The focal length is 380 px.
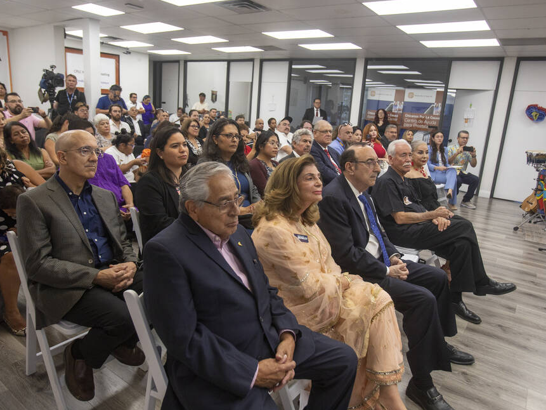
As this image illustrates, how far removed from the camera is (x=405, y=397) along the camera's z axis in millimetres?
2117

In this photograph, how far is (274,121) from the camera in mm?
8029

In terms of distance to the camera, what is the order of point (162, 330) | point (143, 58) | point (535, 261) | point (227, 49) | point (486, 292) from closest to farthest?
point (162, 330) < point (486, 292) < point (535, 261) < point (227, 49) < point (143, 58)

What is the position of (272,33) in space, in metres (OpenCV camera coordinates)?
(-0.01, -3.45, 7.67)

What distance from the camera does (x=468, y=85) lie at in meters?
8.48

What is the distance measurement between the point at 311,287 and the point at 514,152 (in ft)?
27.2

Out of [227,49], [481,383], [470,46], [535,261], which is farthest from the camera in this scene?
[227,49]

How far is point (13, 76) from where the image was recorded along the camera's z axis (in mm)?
9682

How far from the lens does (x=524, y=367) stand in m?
2.51

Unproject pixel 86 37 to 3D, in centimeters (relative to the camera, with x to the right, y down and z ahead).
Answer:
(-381, -342, 776)

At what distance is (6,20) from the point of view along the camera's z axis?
8.37m

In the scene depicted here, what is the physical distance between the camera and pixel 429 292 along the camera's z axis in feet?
7.06

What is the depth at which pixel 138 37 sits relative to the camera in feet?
30.9

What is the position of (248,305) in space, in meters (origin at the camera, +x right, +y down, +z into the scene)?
(-0.09, 0.37, 1.39)

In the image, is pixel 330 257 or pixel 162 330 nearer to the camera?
pixel 162 330

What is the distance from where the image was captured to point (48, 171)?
340 centimetres

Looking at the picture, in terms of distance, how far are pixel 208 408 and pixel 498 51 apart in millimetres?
8583

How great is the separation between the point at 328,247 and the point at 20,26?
10420 mm

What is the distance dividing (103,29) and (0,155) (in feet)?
25.0

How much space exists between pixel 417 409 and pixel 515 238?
4327 millimetres

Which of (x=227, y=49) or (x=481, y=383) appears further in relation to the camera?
(x=227, y=49)

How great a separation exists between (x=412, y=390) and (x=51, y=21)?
31.4 ft

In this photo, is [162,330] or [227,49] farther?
[227,49]
